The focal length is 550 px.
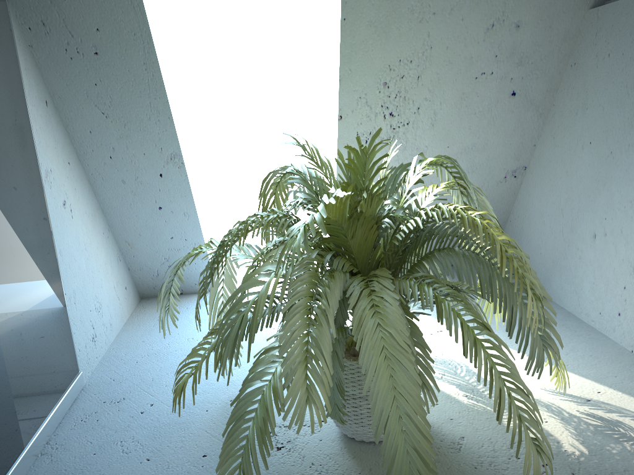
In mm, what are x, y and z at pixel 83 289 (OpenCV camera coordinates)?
(-928, 208, 2185)

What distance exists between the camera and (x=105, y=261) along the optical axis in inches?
98.2

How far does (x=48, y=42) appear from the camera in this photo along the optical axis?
188 centimetres

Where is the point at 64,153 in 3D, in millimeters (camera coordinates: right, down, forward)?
(-976, -326, 2118)

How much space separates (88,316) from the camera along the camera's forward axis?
2210 mm

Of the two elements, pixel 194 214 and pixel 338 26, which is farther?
pixel 194 214

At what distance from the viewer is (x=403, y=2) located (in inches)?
76.0

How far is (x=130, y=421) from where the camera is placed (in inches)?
71.0

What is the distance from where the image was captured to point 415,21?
199 centimetres

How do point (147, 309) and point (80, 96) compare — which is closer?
point (80, 96)

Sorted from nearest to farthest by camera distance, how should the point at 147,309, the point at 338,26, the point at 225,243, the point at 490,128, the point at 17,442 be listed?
the point at 225,243
the point at 17,442
the point at 338,26
the point at 490,128
the point at 147,309

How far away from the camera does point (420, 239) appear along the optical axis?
4.72ft

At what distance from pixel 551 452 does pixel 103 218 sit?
2.07 m

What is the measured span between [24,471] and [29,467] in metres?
0.03

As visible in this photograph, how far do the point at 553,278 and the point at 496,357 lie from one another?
4.81 ft

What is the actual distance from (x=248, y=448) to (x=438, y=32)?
5.33 ft

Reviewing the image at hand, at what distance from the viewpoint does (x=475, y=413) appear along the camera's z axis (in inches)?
66.5

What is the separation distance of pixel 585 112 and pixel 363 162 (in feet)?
4.13

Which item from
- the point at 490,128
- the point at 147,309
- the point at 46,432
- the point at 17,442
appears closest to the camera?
the point at 17,442

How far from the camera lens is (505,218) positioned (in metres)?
2.92

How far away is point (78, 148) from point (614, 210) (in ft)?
6.85

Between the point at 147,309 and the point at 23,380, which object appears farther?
the point at 147,309

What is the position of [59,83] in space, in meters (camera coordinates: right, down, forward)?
(-0.94, -0.56, 2.00)
